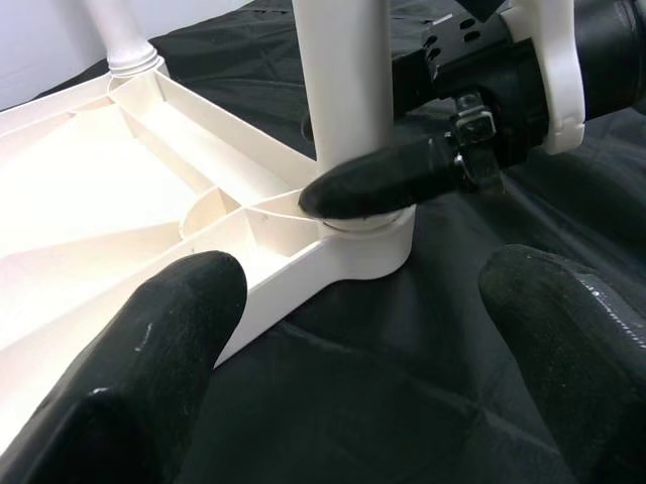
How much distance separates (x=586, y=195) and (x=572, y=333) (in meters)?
0.179

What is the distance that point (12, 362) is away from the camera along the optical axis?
0.144m

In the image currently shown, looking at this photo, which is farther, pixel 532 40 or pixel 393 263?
pixel 393 263

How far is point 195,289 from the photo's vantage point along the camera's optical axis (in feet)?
0.251

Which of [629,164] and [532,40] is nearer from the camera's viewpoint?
[532,40]

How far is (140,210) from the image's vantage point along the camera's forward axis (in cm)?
24.9

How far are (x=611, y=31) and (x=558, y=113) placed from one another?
2.9 cm

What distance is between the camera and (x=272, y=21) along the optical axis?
476mm

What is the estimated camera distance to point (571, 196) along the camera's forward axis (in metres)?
0.214

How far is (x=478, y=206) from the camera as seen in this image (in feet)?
0.728

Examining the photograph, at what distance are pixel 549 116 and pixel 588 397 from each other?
0.095m

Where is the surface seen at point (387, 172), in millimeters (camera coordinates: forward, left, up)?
(141, -21, 23)

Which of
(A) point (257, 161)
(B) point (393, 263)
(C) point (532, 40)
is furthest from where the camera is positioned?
(A) point (257, 161)

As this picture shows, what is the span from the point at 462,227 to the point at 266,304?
110mm

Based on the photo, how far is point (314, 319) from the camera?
186 millimetres

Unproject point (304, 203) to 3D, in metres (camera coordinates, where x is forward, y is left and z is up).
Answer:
(0.162, 0.008, 0.015)

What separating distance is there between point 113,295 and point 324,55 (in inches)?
4.85

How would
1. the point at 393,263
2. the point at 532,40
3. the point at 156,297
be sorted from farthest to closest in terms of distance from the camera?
the point at 393,263, the point at 532,40, the point at 156,297

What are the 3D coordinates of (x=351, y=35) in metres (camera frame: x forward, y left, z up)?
(0.133, -0.009, 0.067)

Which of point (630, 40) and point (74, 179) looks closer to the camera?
point (630, 40)

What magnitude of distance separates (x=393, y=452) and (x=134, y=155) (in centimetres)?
26.5

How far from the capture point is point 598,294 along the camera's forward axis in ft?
0.220

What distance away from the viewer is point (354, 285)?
0.642ft
